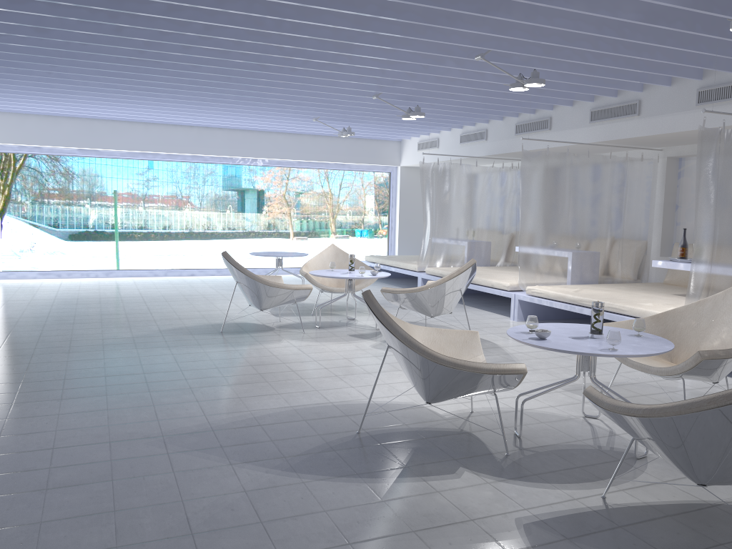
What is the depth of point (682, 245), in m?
6.093
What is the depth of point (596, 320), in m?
3.262
